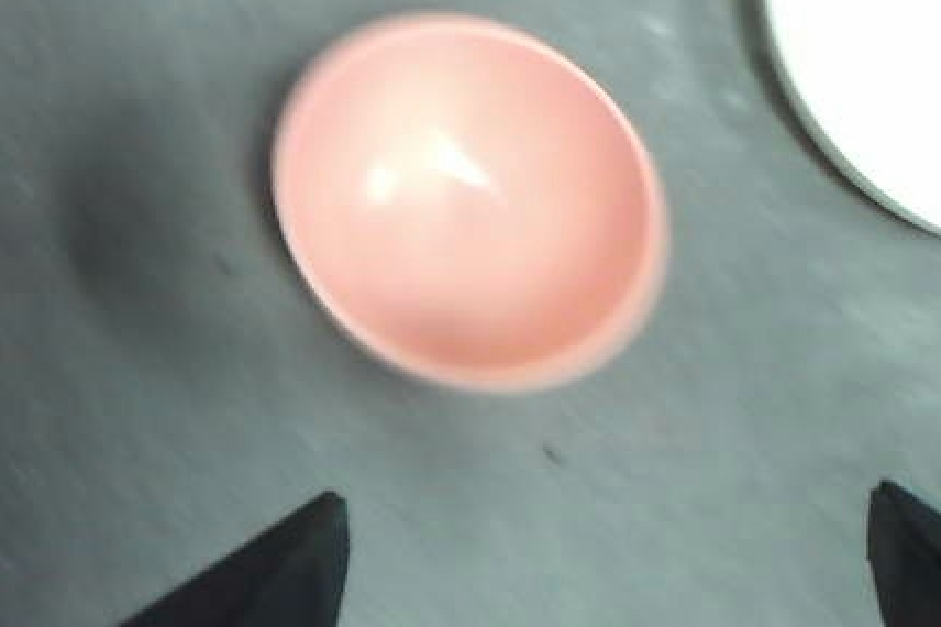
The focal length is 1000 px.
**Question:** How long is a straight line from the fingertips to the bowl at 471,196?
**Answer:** 9.7 in

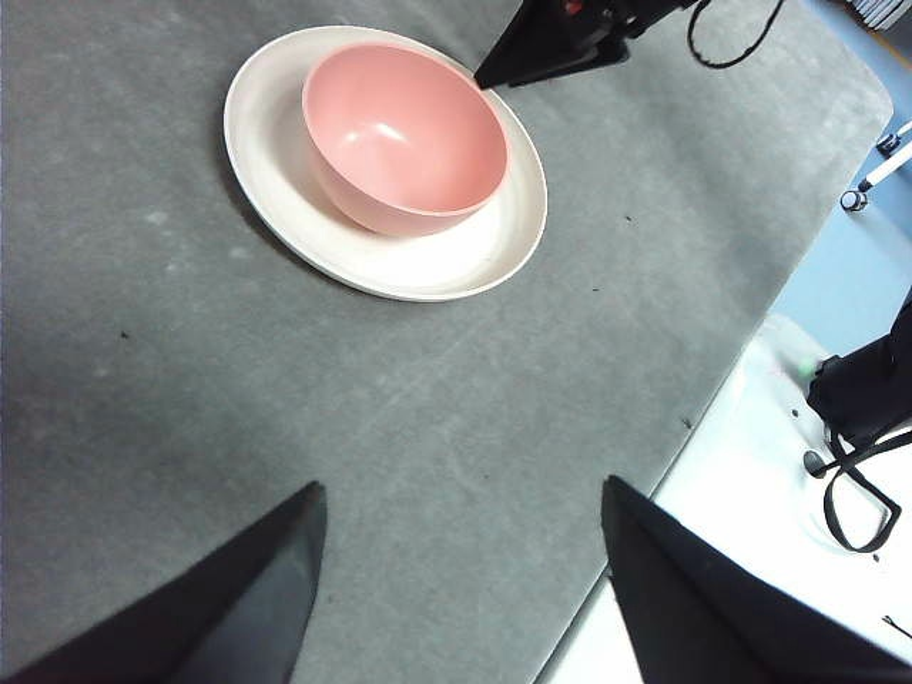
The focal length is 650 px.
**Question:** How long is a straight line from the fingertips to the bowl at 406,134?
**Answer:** 13.4 in

